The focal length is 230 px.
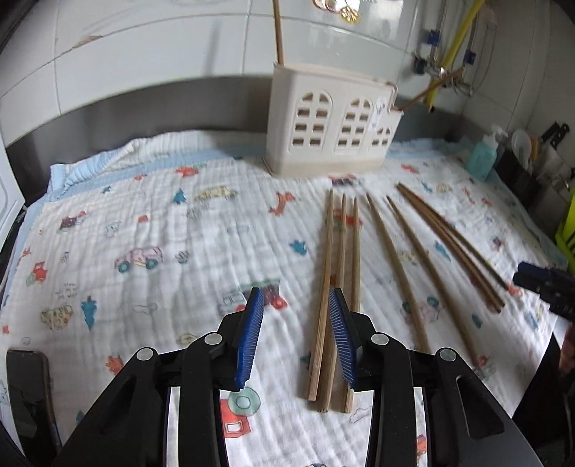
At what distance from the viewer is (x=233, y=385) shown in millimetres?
63

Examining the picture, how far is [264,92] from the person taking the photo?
0.324 meters

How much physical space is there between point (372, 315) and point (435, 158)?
46.8 centimetres

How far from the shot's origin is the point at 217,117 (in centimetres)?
32.7

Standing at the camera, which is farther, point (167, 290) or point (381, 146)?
point (381, 146)

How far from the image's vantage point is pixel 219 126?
33.9cm

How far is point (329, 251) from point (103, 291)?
8.57 inches

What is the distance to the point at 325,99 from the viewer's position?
9.10 inches

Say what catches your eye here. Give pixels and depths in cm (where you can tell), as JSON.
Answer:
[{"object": "cream slotted utensil holder", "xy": [332, 130], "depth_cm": 26.7}, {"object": "phone", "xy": [28, 388]}]

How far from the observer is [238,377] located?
0.065m

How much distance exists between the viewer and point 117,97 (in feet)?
0.771

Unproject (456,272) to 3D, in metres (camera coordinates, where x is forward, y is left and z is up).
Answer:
(0.218, -0.196, -0.046)

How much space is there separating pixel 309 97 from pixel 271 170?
0.114 m

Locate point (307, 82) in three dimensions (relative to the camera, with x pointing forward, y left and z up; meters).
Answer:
(0.211, -0.020, 0.161)

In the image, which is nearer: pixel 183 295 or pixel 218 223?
pixel 183 295

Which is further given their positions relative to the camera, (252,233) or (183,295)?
(252,233)

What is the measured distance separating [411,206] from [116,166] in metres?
0.443

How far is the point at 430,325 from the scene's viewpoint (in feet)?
0.565
